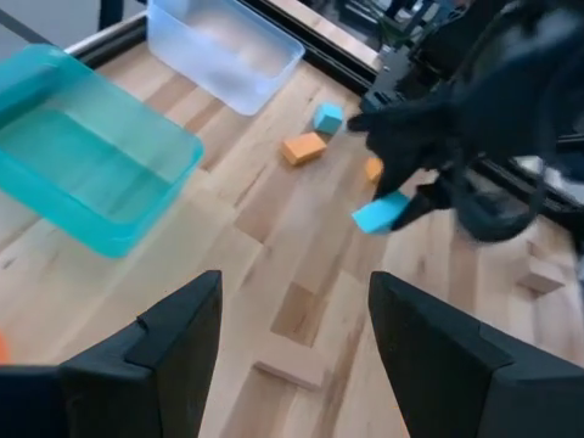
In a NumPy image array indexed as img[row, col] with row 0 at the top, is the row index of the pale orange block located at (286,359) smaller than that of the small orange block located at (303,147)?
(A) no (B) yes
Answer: A
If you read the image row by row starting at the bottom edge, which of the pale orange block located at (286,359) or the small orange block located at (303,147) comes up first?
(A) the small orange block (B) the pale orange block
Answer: B
